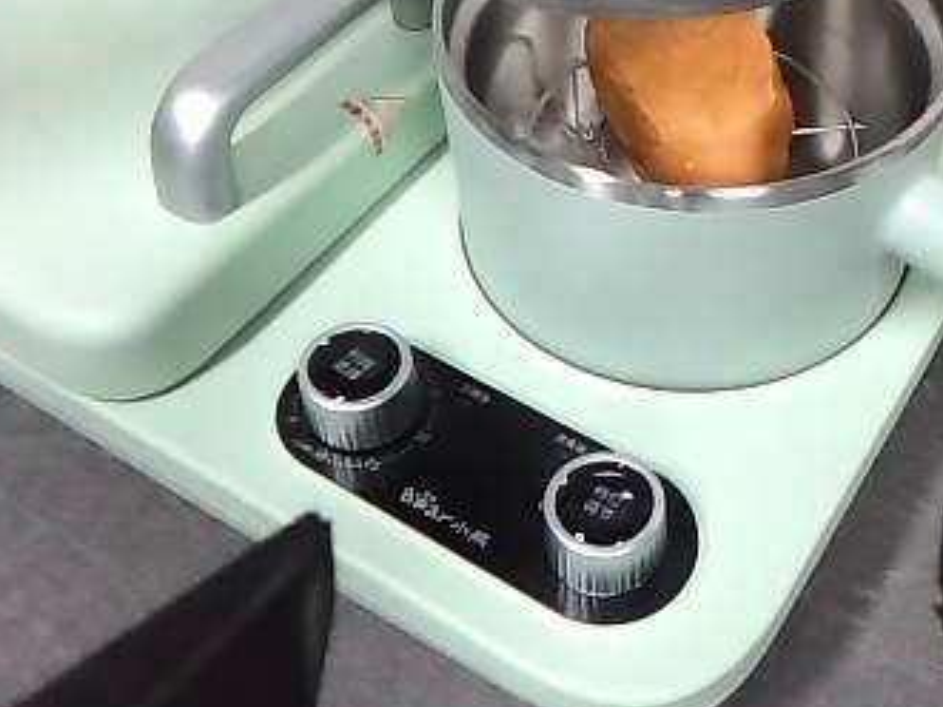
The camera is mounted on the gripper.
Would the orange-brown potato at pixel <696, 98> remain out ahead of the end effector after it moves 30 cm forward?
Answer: Nope.
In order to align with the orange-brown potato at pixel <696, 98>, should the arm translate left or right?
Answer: right
